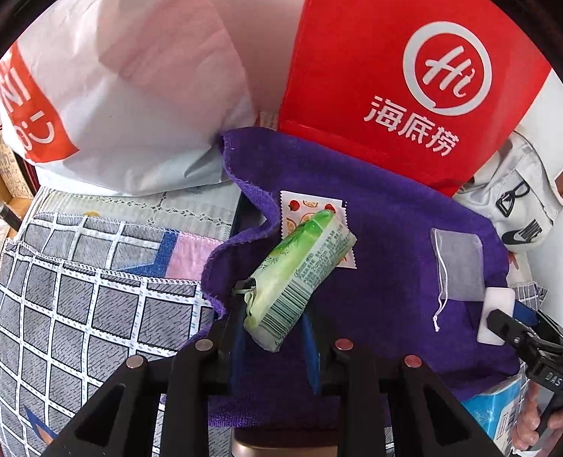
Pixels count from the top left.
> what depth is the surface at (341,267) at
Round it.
~18 centimeters
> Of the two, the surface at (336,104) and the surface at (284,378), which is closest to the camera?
The surface at (284,378)
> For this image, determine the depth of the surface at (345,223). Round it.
~20 centimeters
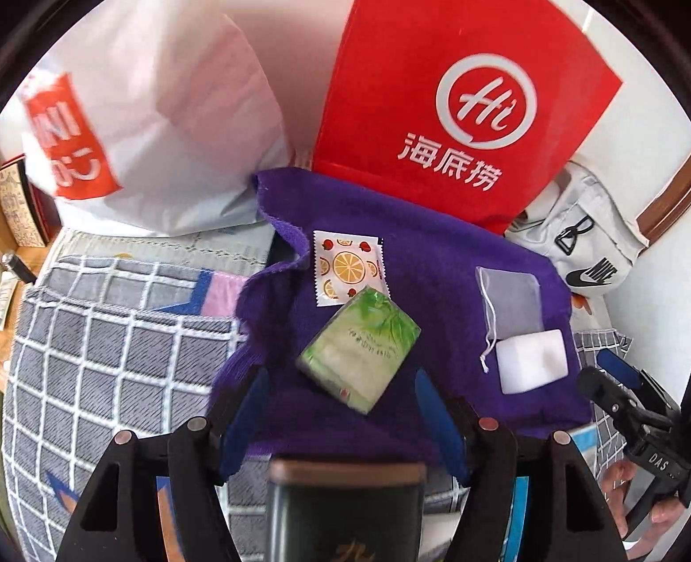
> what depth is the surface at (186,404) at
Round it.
~14 centimeters
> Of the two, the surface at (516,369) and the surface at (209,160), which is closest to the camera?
The surface at (209,160)
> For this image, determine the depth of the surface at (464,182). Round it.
~22 centimeters
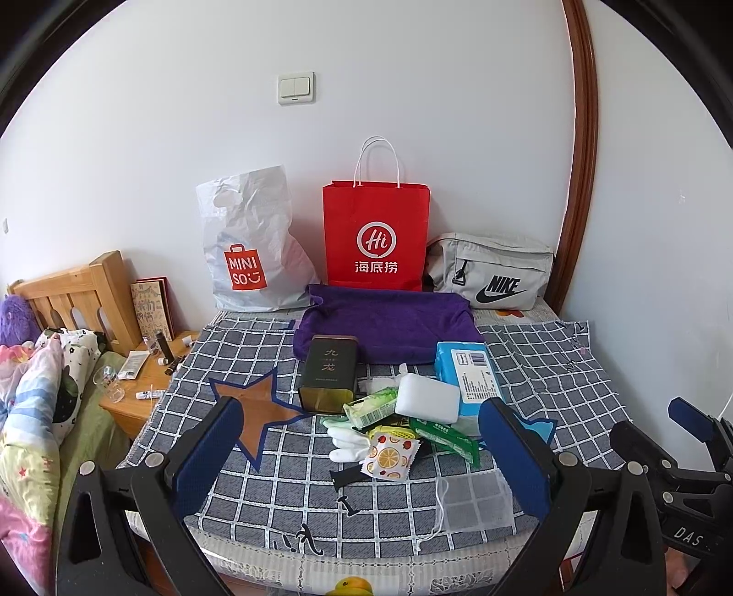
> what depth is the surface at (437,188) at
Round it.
~65 centimeters
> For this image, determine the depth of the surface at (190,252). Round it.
~72 centimeters
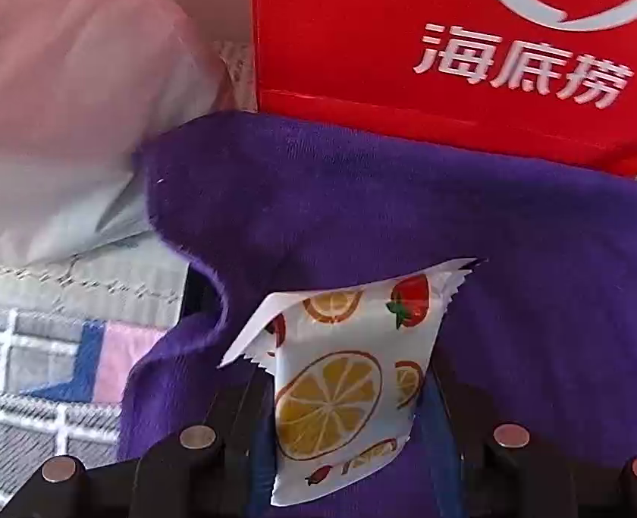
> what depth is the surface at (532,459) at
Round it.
~7 centimeters
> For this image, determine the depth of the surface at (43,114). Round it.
~12 centimeters
